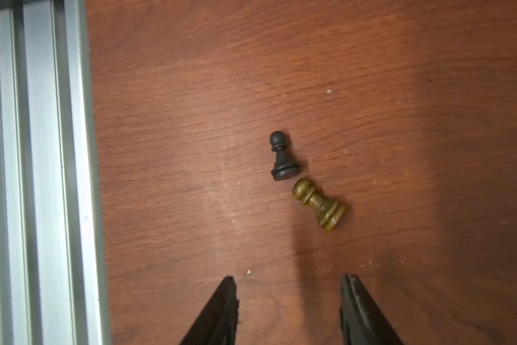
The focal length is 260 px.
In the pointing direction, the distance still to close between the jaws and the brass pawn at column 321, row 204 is 4.3 centimetres.
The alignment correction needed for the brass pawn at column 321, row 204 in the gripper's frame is 1.2 centimetres to the right and 0.5 centimetres up.
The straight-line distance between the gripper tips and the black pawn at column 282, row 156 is 6.0 centimetres.
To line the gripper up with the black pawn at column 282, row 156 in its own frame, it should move 0.7 centimetres to the left and 2.5 centimetres up.
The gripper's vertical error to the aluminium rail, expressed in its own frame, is 1.0 centimetres up.
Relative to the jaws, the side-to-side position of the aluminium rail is 16.3 centimetres to the left.
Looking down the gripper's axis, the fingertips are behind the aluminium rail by 7.8 centimetres.
